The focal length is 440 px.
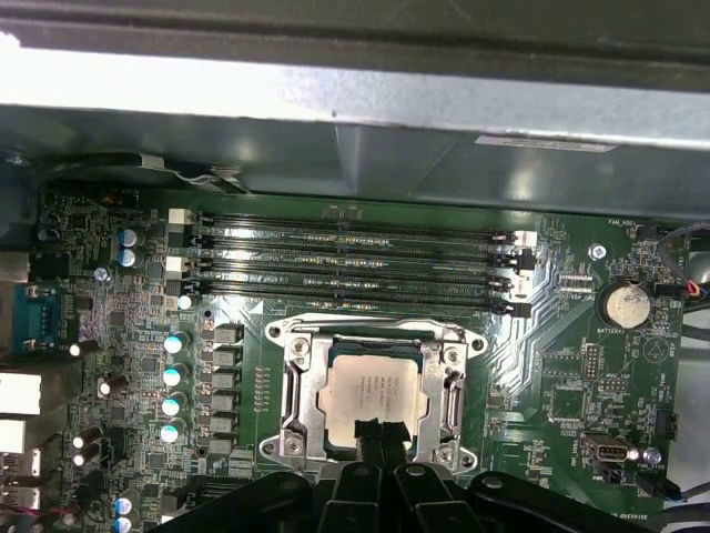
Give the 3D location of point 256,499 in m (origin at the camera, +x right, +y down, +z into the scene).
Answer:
(-0.023, 0.053, 0.101)

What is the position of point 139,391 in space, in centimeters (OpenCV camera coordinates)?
(-10.4, 5.7, 20.9)

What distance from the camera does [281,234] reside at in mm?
204

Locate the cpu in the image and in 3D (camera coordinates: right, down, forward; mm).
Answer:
(369,394), at (7, 56, 201)

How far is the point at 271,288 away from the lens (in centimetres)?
20.6

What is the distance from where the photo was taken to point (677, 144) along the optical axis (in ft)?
0.18

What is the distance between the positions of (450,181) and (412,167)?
24 mm

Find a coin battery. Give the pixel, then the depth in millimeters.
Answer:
(626, 304), 200 millimeters

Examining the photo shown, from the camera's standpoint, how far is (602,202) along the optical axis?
6.72 inches

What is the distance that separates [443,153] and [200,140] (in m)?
0.07

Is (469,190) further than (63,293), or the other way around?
(63,293)

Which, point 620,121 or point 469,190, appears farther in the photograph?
point 469,190

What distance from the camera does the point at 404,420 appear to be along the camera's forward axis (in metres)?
0.20

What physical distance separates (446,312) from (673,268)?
0.10 metres

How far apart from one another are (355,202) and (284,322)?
0.07 meters

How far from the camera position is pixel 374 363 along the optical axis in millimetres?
200

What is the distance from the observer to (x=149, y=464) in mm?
210

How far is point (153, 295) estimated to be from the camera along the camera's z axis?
0.677 ft

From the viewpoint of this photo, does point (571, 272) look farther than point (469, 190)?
Yes
